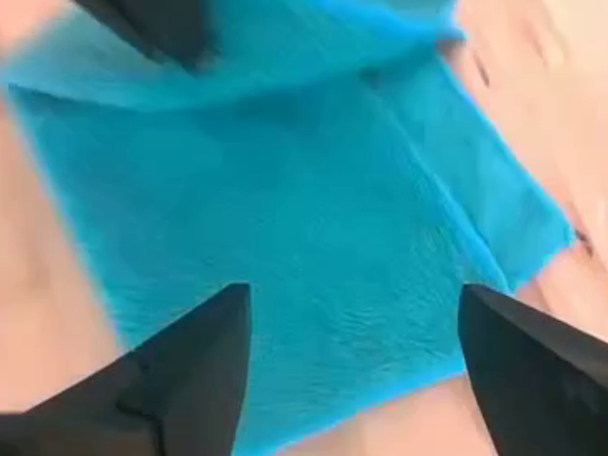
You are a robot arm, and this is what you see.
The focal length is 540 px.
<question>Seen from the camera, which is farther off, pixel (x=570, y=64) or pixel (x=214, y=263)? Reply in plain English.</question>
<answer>That's pixel (x=570, y=64).</answer>
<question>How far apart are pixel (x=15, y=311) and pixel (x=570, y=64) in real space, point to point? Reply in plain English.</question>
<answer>Looks like 8.9 in.</answer>
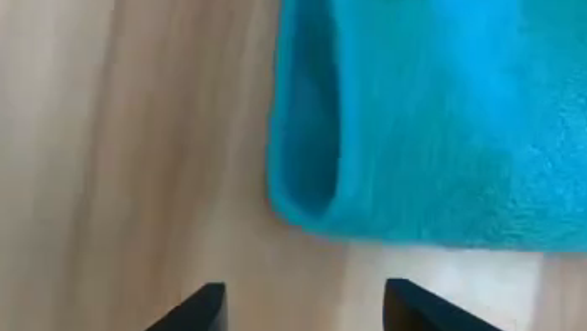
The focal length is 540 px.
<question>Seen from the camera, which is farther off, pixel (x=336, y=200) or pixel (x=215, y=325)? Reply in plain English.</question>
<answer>That's pixel (x=336, y=200).</answer>
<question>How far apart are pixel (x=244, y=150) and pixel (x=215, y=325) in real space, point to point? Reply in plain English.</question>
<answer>Looks like 2.8 in.</answer>
